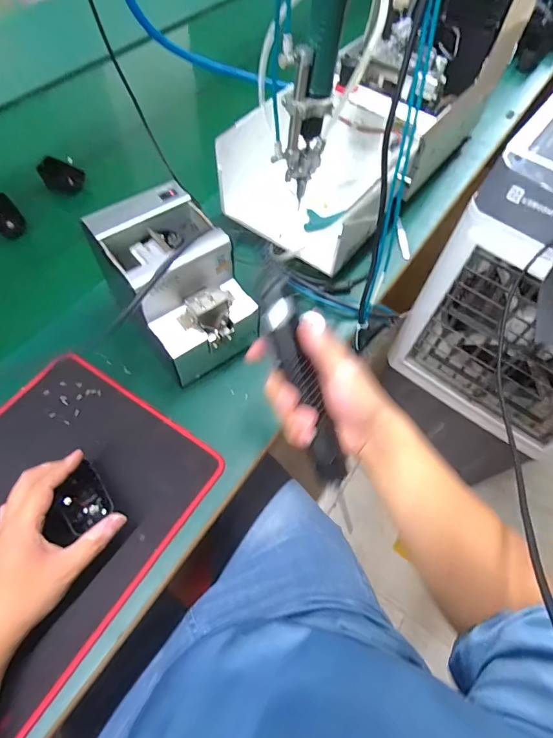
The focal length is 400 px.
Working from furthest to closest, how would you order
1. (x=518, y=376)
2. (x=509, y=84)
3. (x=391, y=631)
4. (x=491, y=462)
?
(x=491, y=462) → (x=509, y=84) → (x=518, y=376) → (x=391, y=631)

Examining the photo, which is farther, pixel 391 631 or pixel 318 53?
pixel 391 631

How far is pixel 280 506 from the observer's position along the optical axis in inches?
24.66

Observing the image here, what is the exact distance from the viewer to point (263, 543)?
58.4 cm

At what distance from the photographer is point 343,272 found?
604mm

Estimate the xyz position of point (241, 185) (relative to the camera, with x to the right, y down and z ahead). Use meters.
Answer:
(-0.052, -0.274, 0.599)

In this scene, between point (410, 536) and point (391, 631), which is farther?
point (391, 631)

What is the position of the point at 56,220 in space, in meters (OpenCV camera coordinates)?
(-0.364, -0.246, 0.664)

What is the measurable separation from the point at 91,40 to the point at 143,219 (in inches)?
41.87

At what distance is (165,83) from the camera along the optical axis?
765 mm

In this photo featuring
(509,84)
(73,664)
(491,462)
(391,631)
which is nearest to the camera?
(73,664)

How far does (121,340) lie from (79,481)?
0.620 ft

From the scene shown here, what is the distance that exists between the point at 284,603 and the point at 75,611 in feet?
0.818

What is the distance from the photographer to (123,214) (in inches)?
18.38

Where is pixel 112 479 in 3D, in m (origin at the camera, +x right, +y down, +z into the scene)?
(-0.187, 0.126, 0.459)

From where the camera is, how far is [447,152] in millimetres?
737

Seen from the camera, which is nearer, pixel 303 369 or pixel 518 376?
pixel 303 369

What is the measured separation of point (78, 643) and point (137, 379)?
0.957 ft

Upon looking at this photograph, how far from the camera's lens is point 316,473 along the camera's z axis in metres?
0.394

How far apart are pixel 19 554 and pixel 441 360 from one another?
837 millimetres

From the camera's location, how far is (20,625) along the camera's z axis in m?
0.341

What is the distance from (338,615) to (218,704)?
0.187 m

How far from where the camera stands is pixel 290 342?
0.377 meters
